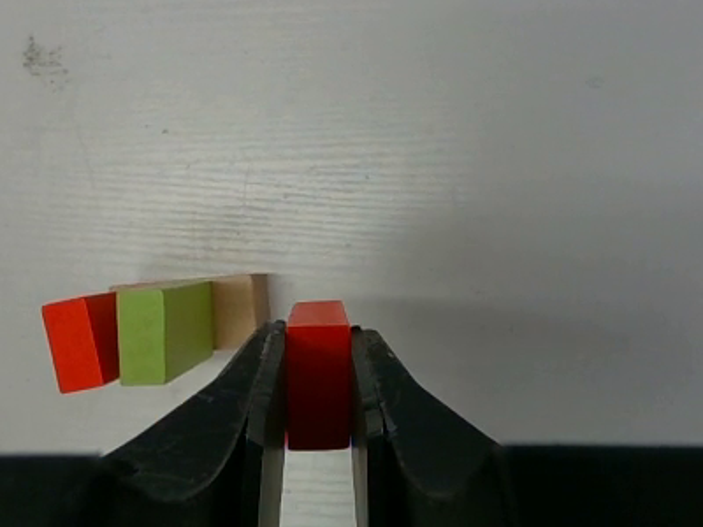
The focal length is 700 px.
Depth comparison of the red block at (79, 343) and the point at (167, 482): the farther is the red block at (79, 343).
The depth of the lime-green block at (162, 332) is 178mm.
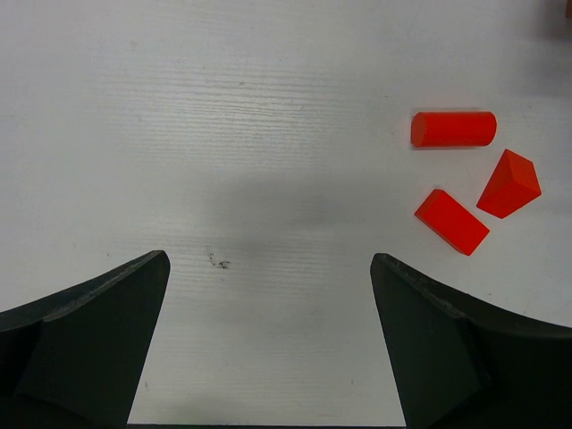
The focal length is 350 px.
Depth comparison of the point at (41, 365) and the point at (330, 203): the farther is the point at (330, 203).
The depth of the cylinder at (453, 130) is 231mm.
